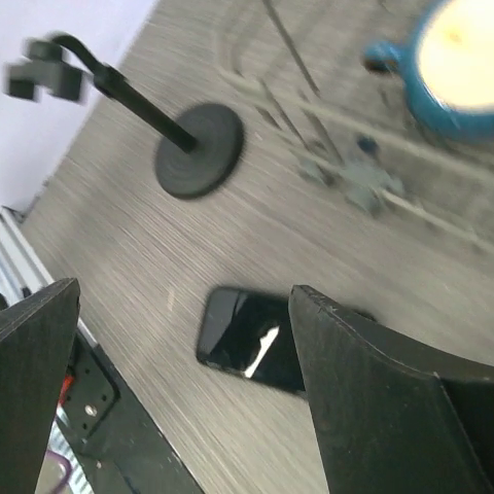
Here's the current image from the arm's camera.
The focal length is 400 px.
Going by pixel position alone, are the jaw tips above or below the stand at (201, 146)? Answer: below
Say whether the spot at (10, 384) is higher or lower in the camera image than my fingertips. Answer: lower
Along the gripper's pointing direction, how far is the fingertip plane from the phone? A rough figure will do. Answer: about 8 cm
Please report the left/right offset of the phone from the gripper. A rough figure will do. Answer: right by 5 cm
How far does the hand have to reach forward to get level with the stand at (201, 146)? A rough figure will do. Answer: about 27 cm
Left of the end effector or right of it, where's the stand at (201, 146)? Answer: right
